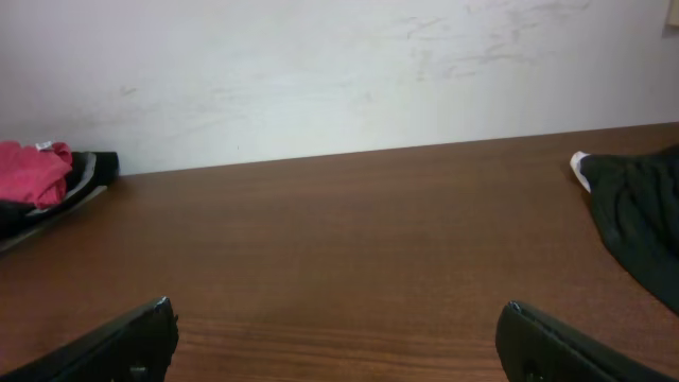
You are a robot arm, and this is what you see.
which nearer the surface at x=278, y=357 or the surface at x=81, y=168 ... The surface at x=278, y=357
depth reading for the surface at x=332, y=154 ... 0.65 m
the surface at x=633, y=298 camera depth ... 0.27 m
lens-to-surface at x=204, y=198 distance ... 0.58 m
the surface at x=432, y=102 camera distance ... 0.57 m
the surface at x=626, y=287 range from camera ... 0.29 m
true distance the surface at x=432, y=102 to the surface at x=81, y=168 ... 0.67 m
